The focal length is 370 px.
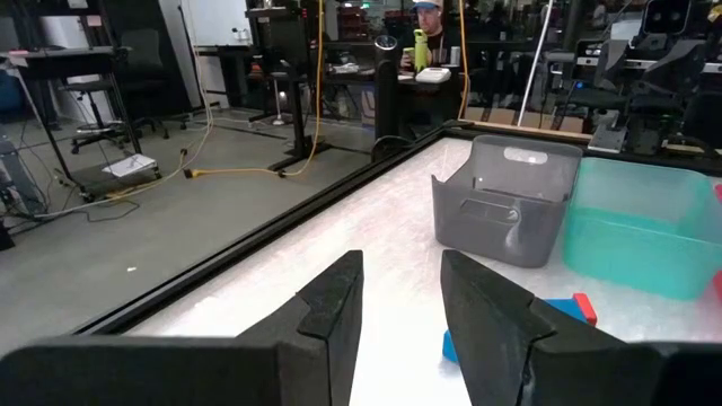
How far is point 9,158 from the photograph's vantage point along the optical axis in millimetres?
2244

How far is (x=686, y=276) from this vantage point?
1.036ft

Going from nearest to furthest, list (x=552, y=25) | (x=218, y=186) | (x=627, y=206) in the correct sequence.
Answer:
(x=627, y=206) → (x=552, y=25) → (x=218, y=186)

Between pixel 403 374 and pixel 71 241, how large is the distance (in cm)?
249.2

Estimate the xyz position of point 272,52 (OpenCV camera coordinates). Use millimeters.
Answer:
(-669, -1126, 2653)

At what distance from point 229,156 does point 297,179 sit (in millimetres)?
917

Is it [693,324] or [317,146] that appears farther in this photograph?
[317,146]

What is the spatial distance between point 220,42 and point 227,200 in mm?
2233

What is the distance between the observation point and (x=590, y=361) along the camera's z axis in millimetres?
45

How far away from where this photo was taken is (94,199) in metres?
2.574

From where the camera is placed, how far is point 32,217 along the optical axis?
229.1 cm

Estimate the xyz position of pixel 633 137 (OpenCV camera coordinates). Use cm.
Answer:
(46.3, -12.0, 62.1)

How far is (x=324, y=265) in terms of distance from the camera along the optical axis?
1.345ft

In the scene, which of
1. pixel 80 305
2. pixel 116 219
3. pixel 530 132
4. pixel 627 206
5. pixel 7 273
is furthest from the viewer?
pixel 116 219

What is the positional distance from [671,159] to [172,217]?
2426 mm

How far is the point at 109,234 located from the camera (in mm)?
2143

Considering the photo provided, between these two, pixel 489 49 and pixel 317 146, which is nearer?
pixel 489 49

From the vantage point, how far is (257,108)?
4.418 meters

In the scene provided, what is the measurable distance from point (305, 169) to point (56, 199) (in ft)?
5.772

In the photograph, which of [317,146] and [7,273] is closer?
[7,273]

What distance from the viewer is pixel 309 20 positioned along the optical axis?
249.0 cm

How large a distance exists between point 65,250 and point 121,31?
232.1 cm

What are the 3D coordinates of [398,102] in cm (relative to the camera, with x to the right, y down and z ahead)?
(21.6, -65.3, 227.9)
